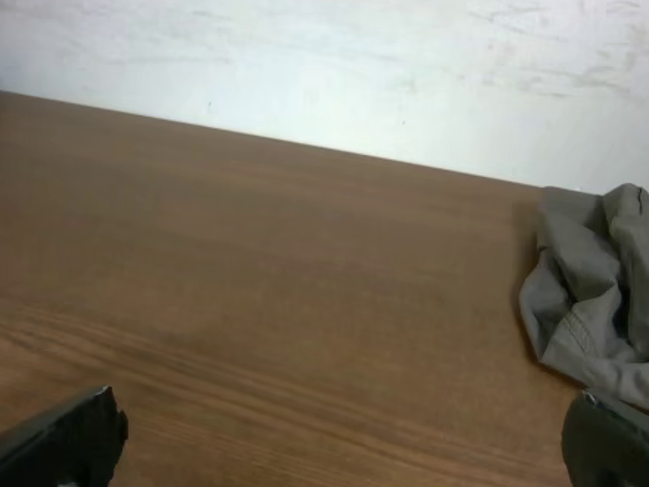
- The surface at <502, 171> — depth? Round it.
- Approx. 59cm
- Is the surface at <146, 143> nearer the camera than the surface at <15, 400> is?
- No
- Is the surface at <217, 307> less than 20cm from the camera?
- No
- Need the farther of the surface at <326, 391> and the surface at <382, 61> from the camera.
- The surface at <382, 61>
- Straight-line distance, the surface at <146, 143> to the surface at <326, 391>? Round it.
- Approx. 44cm
